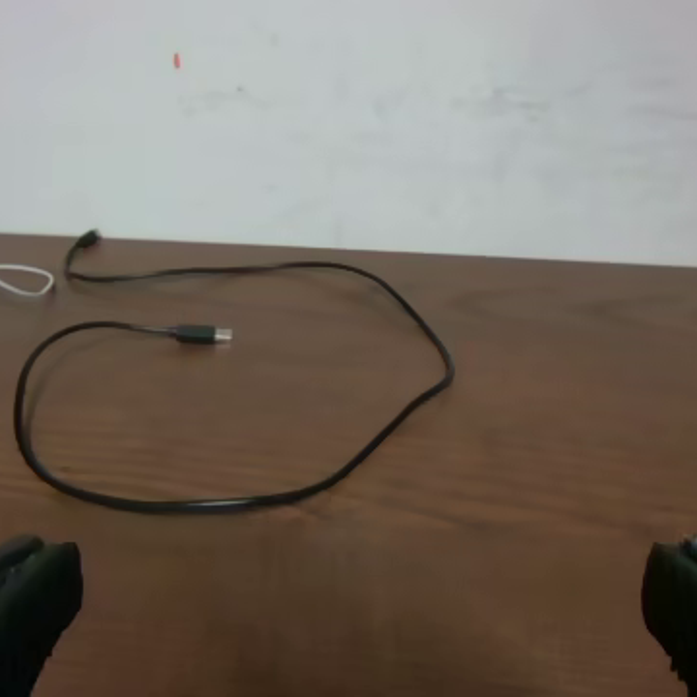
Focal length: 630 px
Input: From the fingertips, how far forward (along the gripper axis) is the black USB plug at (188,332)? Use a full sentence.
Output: Only counting the approach direction, the black USB plug at (188,332) is forward of the fingertip plane by 35.2 cm.
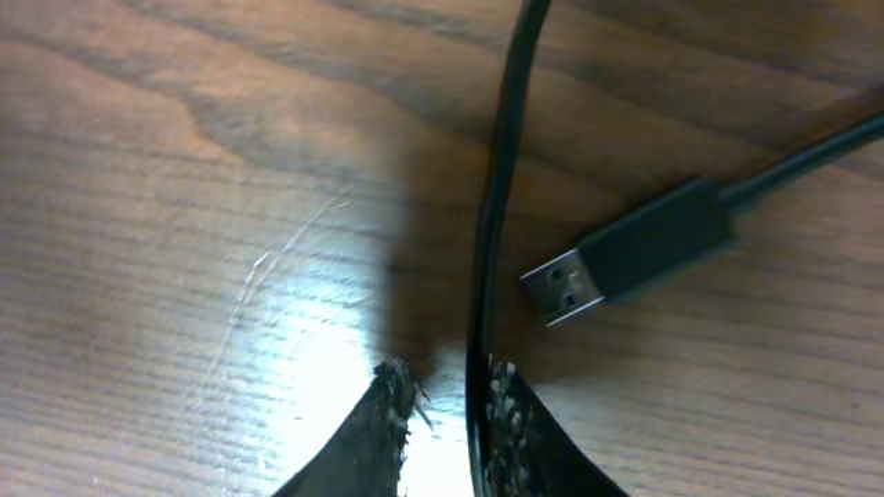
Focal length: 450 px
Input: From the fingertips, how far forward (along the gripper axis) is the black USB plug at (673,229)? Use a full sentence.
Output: Only counting the approach direction, the black USB plug at (673,229) is forward of the fingertip plane by 1.4 cm.
